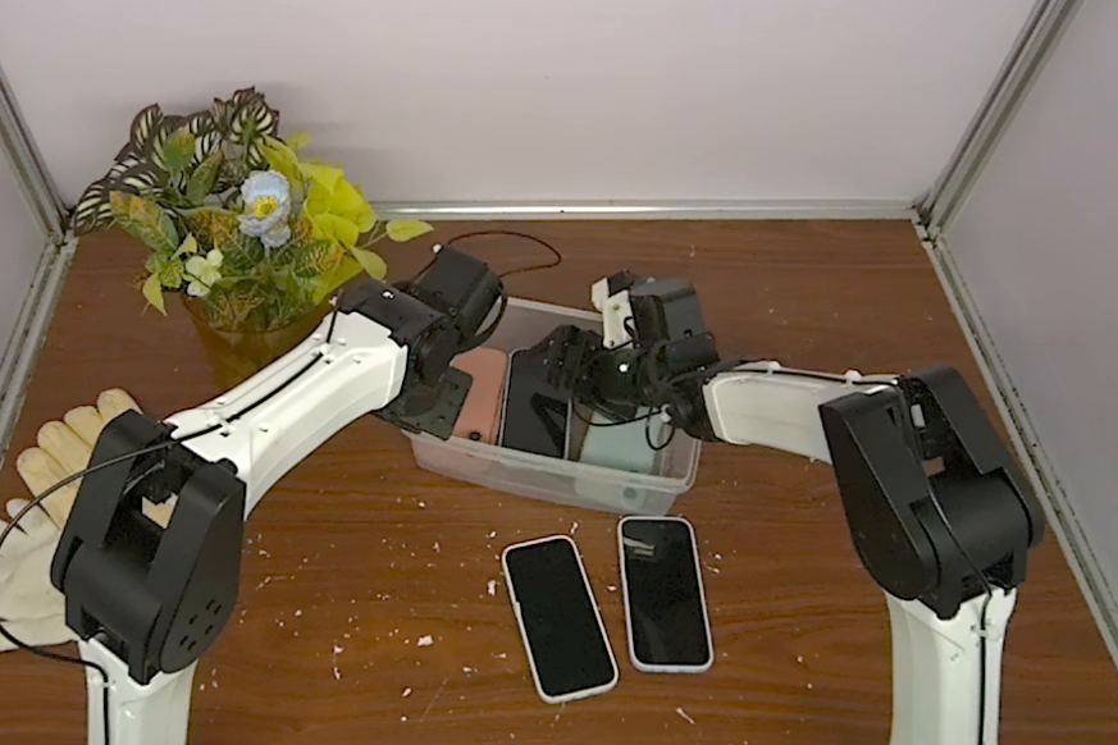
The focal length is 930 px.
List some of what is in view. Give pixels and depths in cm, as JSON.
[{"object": "artificial green leafy plant", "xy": [245, 225], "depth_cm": 87.0}]
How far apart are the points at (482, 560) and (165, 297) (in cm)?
40.3
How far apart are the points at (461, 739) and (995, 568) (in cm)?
47.3
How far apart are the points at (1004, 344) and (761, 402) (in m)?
0.62
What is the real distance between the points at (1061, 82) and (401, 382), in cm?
86.4
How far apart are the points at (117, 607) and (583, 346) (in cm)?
53.9
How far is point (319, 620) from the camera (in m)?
0.90
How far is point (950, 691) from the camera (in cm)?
59.7
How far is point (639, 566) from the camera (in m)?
0.91
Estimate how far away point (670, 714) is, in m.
0.84
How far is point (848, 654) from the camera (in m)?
0.87
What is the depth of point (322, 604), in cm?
90.3
